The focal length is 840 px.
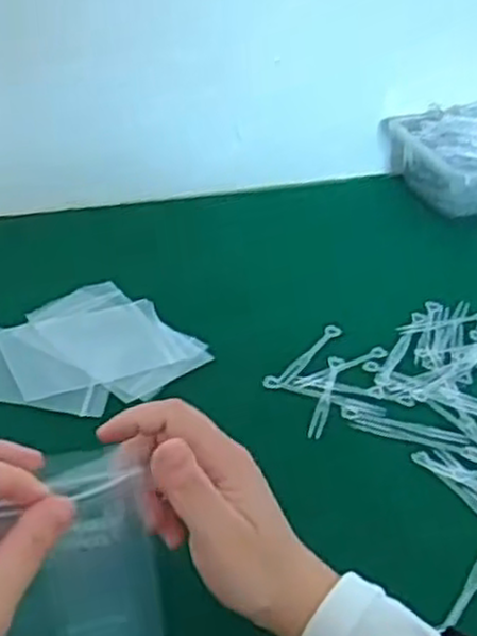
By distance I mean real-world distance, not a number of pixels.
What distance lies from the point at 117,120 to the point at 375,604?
2.038 ft

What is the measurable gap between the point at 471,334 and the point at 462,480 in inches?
6.45

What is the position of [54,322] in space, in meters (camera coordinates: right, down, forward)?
(-0.135, 0.004, 0.612)

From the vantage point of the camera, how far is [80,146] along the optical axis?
2.849 ft

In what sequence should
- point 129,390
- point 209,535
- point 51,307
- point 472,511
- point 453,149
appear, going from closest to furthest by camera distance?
point 209,535 → point 472,511 → point 129,390 → point 51,307 → point 453,149

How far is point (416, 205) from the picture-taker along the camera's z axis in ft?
2.751

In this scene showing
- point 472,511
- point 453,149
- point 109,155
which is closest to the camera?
point 472,511

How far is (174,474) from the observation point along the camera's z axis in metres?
0.357

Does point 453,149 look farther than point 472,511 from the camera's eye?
Yes

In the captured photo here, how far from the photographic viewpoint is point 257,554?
1.195 ft

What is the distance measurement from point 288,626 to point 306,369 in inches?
10.21

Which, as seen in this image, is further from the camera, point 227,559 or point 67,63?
point 67,63

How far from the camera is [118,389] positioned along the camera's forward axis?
0.564 metres

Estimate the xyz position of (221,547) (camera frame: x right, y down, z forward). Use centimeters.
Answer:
(-0.7, 10.2, 36.2)

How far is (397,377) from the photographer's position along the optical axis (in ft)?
1.992

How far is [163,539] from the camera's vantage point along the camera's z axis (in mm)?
421

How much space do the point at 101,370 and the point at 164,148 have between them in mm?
367

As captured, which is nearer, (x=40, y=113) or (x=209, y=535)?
(x=209, y=535)

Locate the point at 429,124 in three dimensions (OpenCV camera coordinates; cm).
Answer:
(17.7, -17.7, 82.0)

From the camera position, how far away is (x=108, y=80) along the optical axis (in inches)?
33.66

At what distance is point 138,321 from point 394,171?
13.79 inches

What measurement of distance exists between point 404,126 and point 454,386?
31.4 cm

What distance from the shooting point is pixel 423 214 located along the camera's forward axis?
2.744ft
